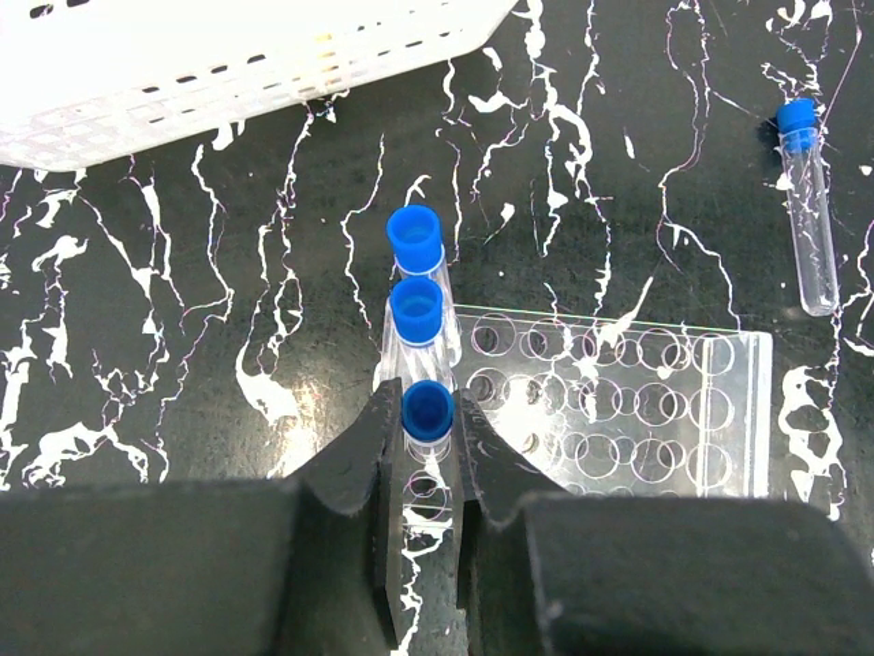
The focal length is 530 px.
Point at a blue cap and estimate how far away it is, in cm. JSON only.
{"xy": [426, 406], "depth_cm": 13.9}
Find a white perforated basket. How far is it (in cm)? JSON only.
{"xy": [107, 78], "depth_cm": 11.3}
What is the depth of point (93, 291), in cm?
21.2
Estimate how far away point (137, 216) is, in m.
0.215
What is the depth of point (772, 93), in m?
0.227
